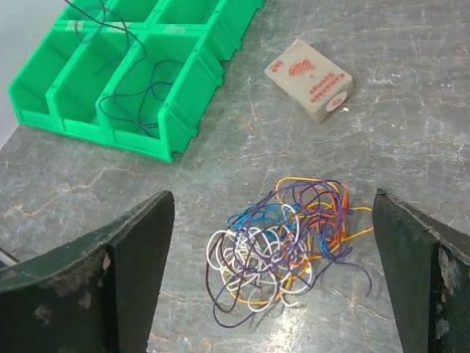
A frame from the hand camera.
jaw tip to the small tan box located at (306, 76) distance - 14.8 in
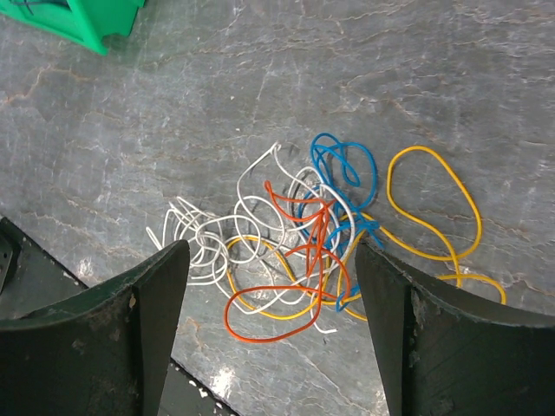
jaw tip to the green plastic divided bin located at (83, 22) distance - 9.8 in
